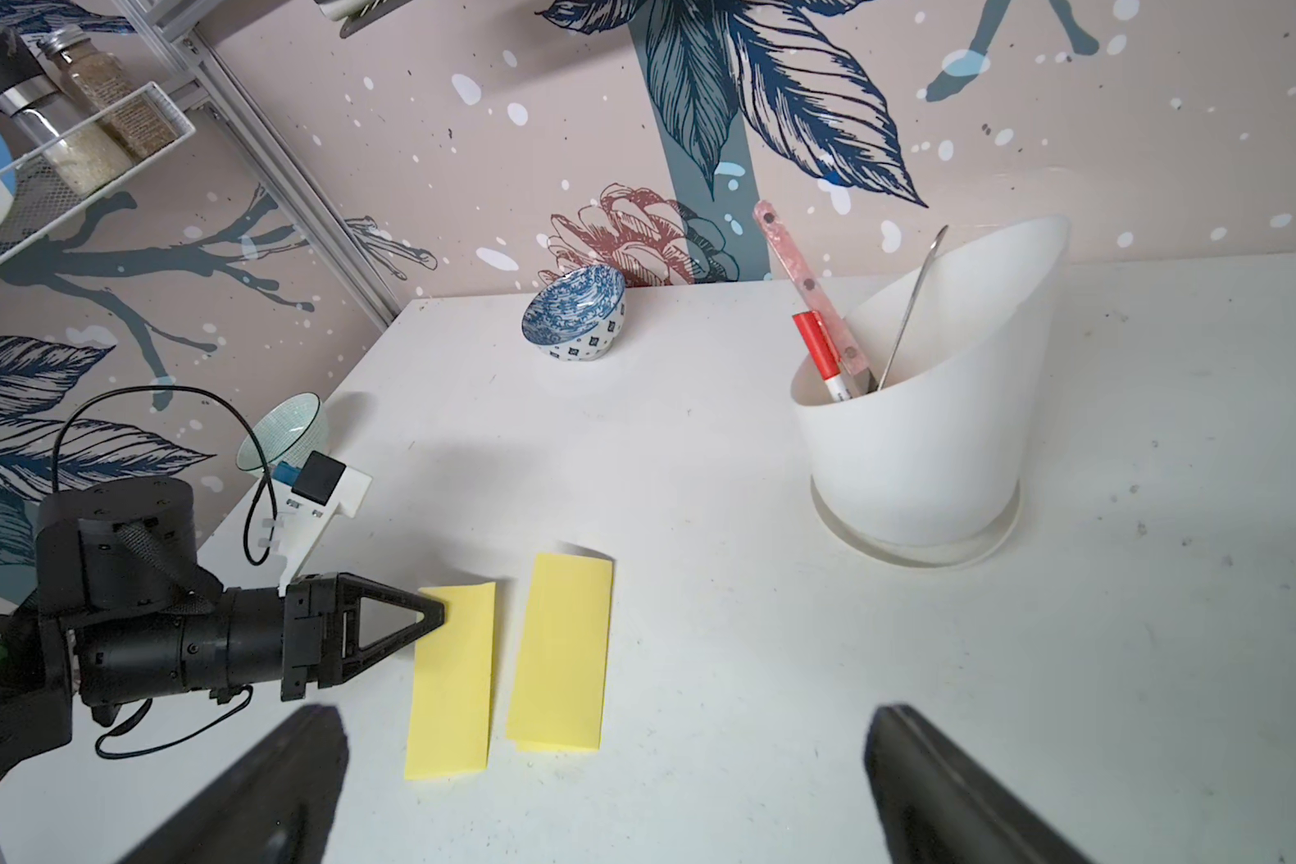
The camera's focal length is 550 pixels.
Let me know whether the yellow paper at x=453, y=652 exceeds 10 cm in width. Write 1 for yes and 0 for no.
0

